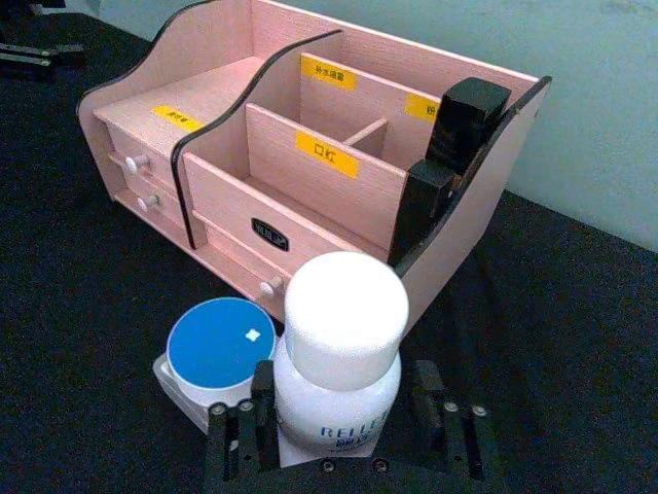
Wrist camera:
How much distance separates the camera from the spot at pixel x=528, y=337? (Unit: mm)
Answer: Looks like 280 mm.
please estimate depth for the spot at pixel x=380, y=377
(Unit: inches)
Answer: Maybe 5.1 in.
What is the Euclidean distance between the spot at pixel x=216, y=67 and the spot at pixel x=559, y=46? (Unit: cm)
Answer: Best guess: 29.7 cm.
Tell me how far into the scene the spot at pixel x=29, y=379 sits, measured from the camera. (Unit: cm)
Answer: Roughly 24.1 cm from the viewpoint.
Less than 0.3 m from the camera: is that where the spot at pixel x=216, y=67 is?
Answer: nope
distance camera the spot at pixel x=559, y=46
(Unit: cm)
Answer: Roughly 32.6 cm from the viewpoint.
